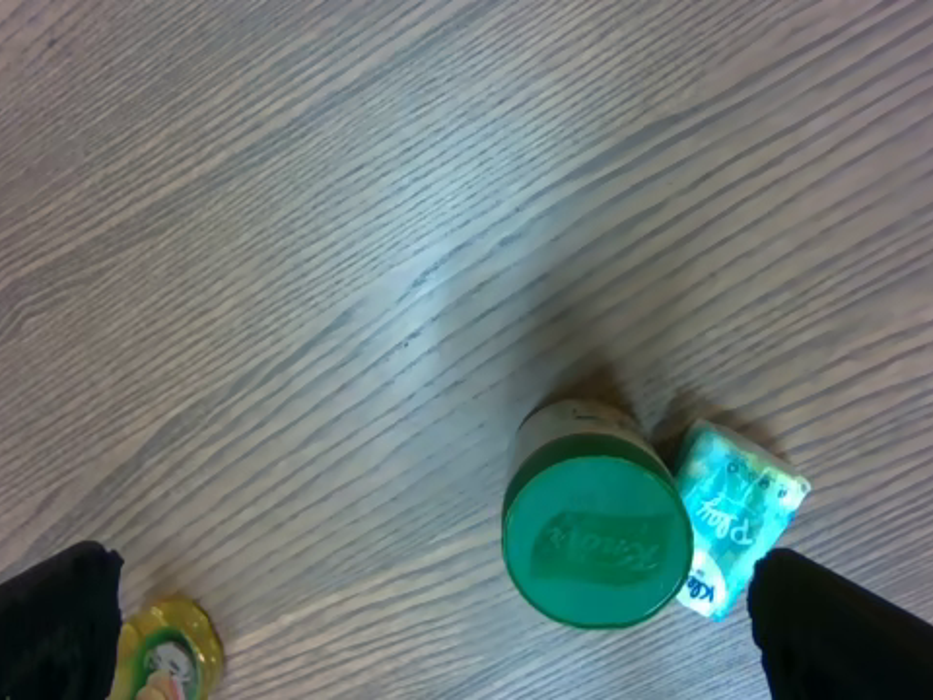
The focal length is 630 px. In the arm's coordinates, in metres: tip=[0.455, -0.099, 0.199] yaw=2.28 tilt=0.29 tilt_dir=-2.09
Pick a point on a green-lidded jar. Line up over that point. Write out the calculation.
Green-lidded jar: pixel (597, 522)
Spot straight below the gripper: (495, 354)
Offset right in the picture ≈ 0.038 m
Offset up in the picture ≈ -0.042 m
Picture right, in the arm's axes = (cos(yaw), sin(yaw)) = (cos(2.28), sin(2.28)) = (-0.651, 0.759)
Picture up, in the arm's axes = (-sin(yaw), cos(yaw)) = (-0.759, -0.651)
Move = offset right · picture right + offset up · picture up = 0.038 · (-0.651, 0.759) + (-0.042) · (-0.759, -0.651) = (0.007, 0.056) m
Goal = tip + move = (0.455, -0.099) + (0.007, 0.056) = (0.462, -0.043) m
Distance to move = √(0.007² + 0.056²) = 0.056 m
Lined up before the move (within 0.02 m)? 0.056 ≥ 0.02, so no
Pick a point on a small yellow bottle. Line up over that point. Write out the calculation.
Small yellow bottle: pixel (170, 654)
Spot straight below the gripper: (495, 354)
Offset right in the picture ≈ -0.158 m
Offset up in the picture ≈ -0.152 m
Picture right, in the arm's axes = (cos(yaw), sin(yaw)) = (cos(2.28), sin(2.28)) = (-0.651, 0.759)
Picture up, in the arm's axes = (-sin(yaw), cos(yaw)) = (-0.759, -0.651)
Move = offset right · picture right + offset up · picture up = -0.158 · (-0.651, 0.759) + (-0.152) · (-0.759, -0.651) = (0.218, -0.021) m
Goal = tip + move = (0.455, -0.099) + (0.218, -0.021) = (0.673, -0.120) m
Distance to move = √(0.218² + (-0.021)²) = 0.219 m
Lined up before the move (within 0.02 m)? 0.219 ≥ 0.02, so no
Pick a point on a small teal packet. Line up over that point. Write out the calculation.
Small teal packet: pixel (739, 489)
Spot straight below the gripper: (495, 354)
Offset right in the picture ≈ 0.104 m
Offset up in the picture ≈ -0.050 m
Picture right, in the arm's axes = (cos(yaw), sin(yaw)) = (cos(2.28), sin(2.28)) = (-0.651, 0.759)
Picture up, in the arm's axes = (-sin(yaw), cos(yaw)) = (-0.759, -0.651)
Move = offset right · picture right + offset up · picture up = 0.104 · (-0.651, 0.759) + (-0.050) · (-0.759, -0.651) = (-0.030, 0.111) m
Goal = tip + move = (0.455, -0.099) + (-0.030, 0.111) = (0.425, 0.012) m
Distance to move = √((-0.030)² + 0.111²) = 0.115 m
Lined up before the move (within 0.02 m)? 0.115 ≥ 0.02, so no
